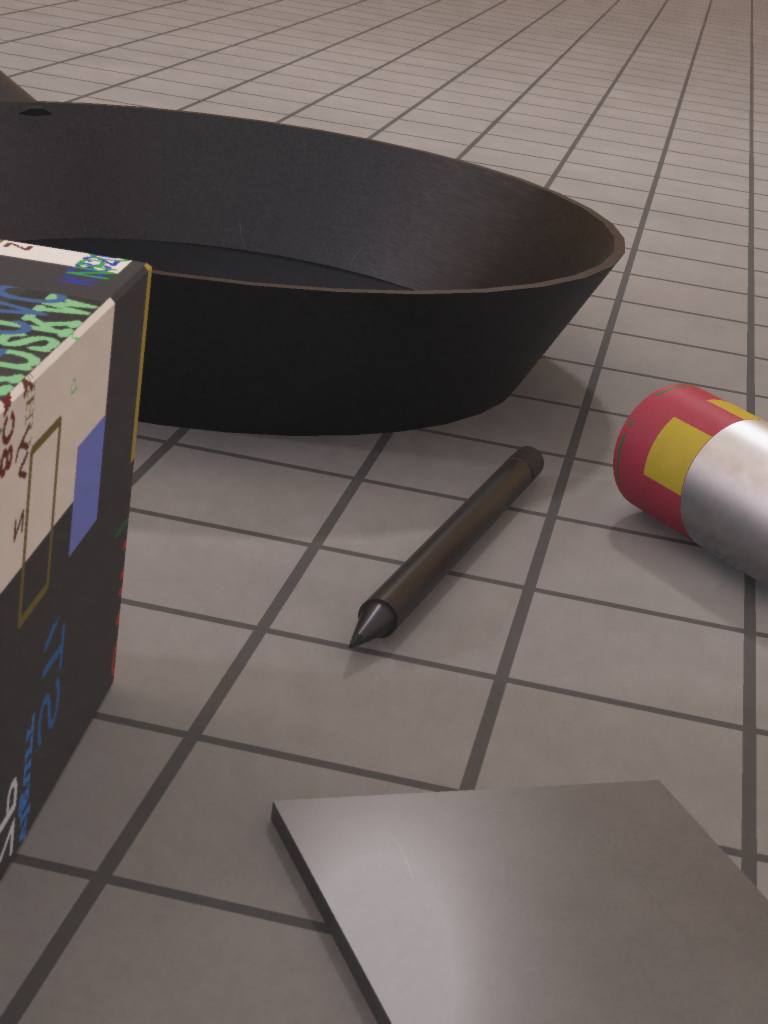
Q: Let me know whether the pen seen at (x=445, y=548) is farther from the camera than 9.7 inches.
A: Yes
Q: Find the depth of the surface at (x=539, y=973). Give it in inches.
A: Approx. 10.2 inches
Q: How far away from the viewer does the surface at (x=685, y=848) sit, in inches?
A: Approx. 11.7 inches
